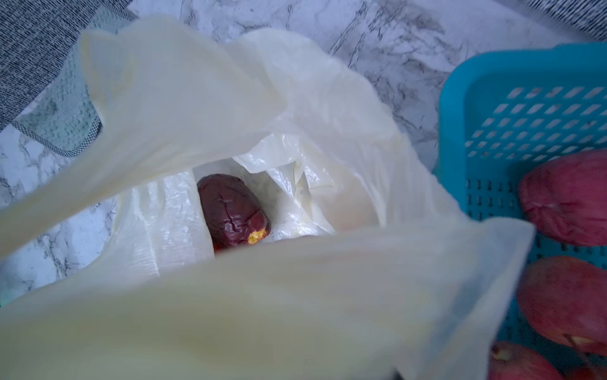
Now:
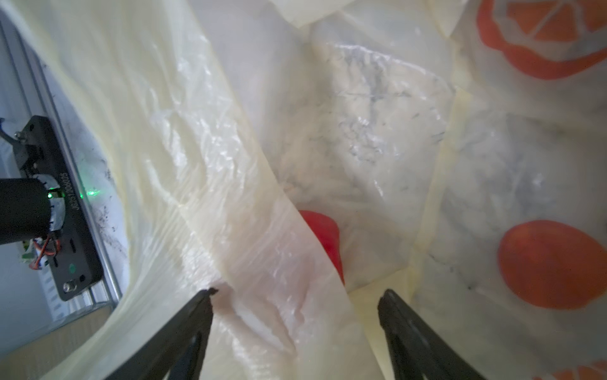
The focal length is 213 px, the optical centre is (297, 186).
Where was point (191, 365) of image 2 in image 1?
on the gripper
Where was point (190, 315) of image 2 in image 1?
on the gripper
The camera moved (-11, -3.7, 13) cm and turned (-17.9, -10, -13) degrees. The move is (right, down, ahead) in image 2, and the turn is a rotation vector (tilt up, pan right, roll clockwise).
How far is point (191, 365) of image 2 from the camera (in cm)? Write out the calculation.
Match in image 1: it moves with the camera, so can't triangulate
Depth by eye ≈ 8.1 cm
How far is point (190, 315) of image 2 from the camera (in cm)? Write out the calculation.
Match in image 1: it moves with the camera, so can't triangulate
Depth by eye ≈ 7.9 cm
